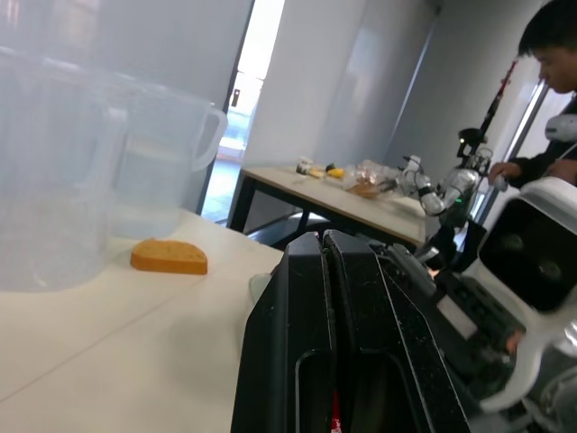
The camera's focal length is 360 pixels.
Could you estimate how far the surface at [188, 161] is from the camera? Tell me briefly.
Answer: 65.1 cm from the camera.
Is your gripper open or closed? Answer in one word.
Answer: Closed
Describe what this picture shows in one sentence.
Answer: A black gripper is in front of a pale table holding translucent plastic jugs and a slice of bread, with another table, robotic equipment and a person in the background.
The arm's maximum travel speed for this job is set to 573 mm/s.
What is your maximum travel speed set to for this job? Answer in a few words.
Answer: 573 mm/s
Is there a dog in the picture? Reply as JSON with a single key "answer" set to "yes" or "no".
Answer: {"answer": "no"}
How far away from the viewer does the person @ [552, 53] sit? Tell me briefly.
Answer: Looks like 90.8 cm.
